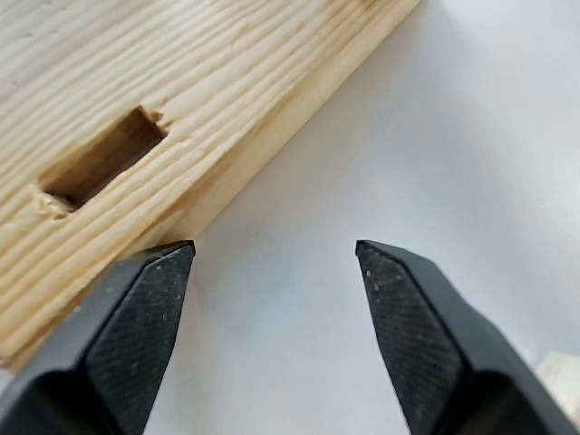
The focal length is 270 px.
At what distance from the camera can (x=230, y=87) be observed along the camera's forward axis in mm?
100

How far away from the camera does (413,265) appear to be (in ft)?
0.230

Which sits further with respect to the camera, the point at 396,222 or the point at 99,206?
the point at 396,222

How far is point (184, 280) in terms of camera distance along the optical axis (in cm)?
8.8

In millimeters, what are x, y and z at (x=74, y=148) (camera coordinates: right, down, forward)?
(-67, -27, 87)

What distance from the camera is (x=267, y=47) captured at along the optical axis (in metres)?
0.107

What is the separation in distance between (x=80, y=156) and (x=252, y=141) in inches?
2.20

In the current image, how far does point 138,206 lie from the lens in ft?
0.280

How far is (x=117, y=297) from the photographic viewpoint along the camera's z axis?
0.198 feet

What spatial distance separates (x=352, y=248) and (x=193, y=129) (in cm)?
8.0

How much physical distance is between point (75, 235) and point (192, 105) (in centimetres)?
5.6

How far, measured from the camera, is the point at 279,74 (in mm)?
104

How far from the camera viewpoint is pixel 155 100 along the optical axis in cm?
9.5

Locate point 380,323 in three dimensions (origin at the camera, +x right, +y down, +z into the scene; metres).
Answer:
(0.028, 0.027, 0.082)

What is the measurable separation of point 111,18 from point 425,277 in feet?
0.455

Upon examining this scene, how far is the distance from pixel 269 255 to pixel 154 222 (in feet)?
0.163

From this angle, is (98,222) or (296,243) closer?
(98,222)

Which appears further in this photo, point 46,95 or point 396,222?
point 396,222

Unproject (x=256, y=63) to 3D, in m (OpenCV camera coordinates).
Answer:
(-0.011, -0.064, 0.104)

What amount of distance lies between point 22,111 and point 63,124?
0.049 feet

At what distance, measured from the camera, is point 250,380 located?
0.343 feet
